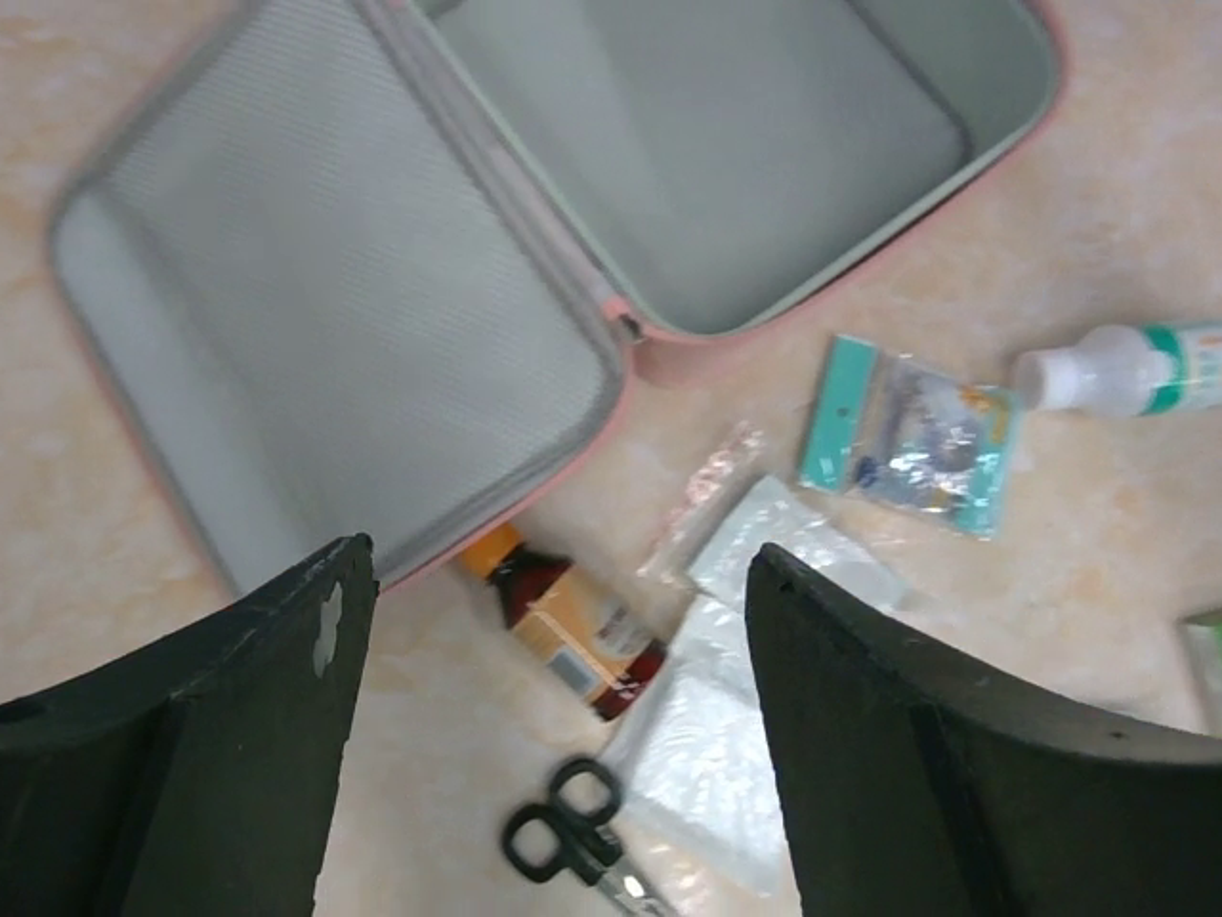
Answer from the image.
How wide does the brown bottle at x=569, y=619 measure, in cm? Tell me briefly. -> Edge to edge, the brown bottle at x=569, y=619 spans 3.9 cm.
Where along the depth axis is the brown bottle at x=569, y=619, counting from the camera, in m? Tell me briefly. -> The brown bottle at x=569, y=619 appears at a camera distance of 0.355 m.
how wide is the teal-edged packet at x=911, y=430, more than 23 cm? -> No
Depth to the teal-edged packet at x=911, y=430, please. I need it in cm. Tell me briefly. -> The teal-edged packet at x=911, y=430 is at a depth of 40.3 cm.
